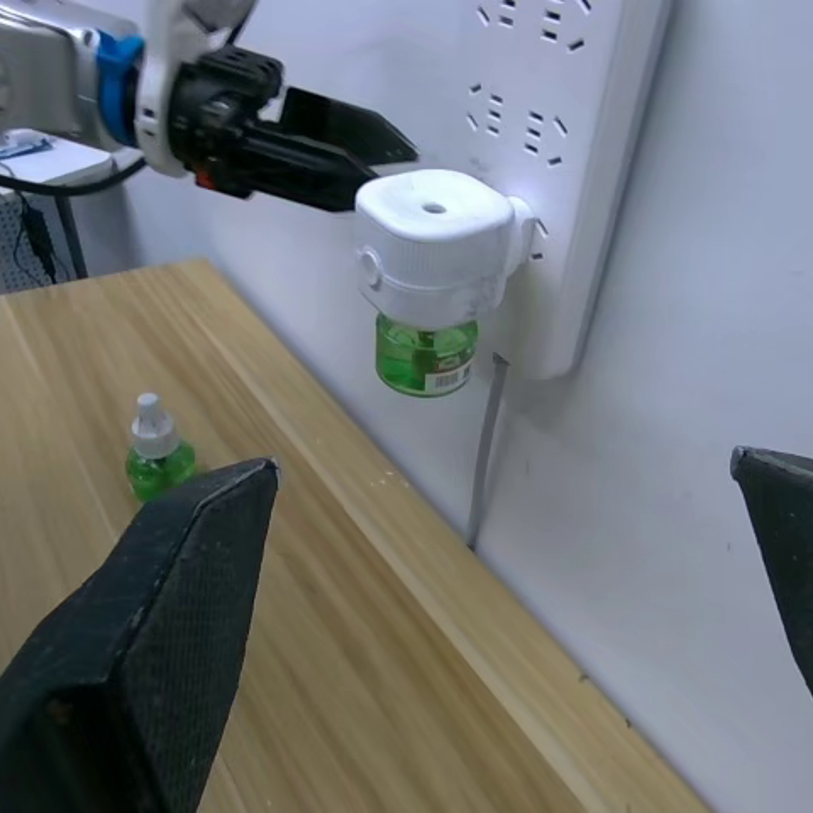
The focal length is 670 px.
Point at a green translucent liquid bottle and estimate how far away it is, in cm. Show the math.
Location: (424, 358)
Opposite edges: (377, 353), (470, 360)
Apparent size = sqrt((470 - 377)^2 + (360 - 353)^2) = 93 px
Physical size: about 3.9 cm
Distance = focal length * physical size / apparent size = 670 * 3.9 / 93 = 28.1 cm
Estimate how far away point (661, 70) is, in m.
0.246
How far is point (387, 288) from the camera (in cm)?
24.7
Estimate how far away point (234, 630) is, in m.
0.084
